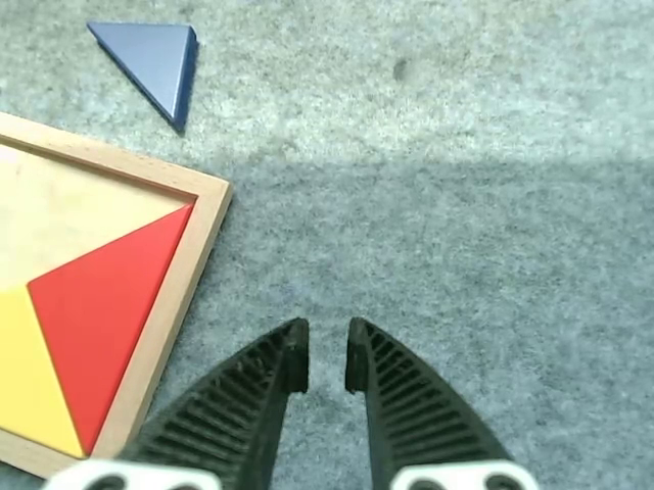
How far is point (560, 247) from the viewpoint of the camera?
178 millimetres

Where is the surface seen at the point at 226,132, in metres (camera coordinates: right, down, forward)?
(-0.048, -0.048, 0.196)

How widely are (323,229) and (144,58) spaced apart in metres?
0.106

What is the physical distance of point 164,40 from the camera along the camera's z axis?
7.80 inches

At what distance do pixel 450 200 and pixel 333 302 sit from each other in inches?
2.44

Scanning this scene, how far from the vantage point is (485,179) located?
18.7cm

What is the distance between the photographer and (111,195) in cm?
18.5

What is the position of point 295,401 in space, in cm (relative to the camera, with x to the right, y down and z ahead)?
(-1.6, 5.6, 16.6)

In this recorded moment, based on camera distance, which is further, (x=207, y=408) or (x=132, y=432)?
(x=132, y=432)

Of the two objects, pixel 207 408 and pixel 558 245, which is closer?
pixel 207 408

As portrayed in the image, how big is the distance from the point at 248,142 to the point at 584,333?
5.93 inches

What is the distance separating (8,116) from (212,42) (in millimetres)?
90

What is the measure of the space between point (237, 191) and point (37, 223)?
3.17 inches

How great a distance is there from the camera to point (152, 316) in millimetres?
167

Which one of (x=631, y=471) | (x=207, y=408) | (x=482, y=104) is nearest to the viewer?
(x=207, y=408)

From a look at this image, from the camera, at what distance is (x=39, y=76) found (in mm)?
206

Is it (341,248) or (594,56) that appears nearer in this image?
(341,248)

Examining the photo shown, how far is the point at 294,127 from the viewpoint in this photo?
0.196 m

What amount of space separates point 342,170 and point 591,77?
11.5 centimetres

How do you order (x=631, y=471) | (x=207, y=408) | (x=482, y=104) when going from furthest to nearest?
(x=482, y=104), (x=631, y=471), (x=207, y=408)

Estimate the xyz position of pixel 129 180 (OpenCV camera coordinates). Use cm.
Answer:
(-8.4, -2.6, 18.6)

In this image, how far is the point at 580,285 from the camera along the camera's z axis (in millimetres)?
174

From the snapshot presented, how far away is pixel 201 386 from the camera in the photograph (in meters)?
0.095
